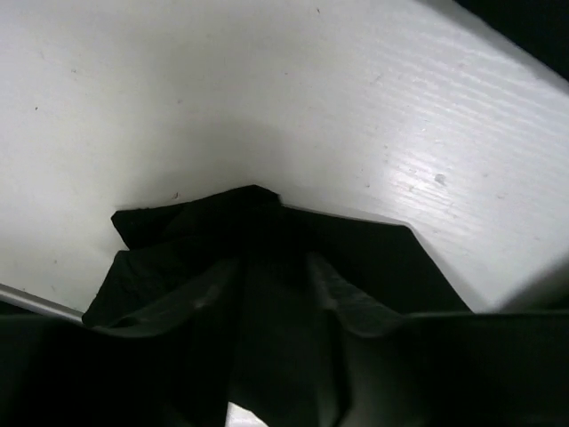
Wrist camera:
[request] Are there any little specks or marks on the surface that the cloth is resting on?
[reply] Yes, there are small specks and marks scattered on the surface.
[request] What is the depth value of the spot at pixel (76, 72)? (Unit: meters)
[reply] 0.135 meters
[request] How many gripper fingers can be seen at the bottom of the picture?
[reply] There are two gripper fingers.
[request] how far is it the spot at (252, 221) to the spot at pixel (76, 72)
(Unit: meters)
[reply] 0.091 meters
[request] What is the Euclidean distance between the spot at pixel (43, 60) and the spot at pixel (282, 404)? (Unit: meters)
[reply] 0.194 meters
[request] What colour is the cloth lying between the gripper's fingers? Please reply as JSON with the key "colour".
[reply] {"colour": "black"}
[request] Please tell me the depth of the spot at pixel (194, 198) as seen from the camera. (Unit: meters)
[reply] 0.158 meters
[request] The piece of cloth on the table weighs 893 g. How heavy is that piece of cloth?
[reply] The piece of cloth weighs 893 g.
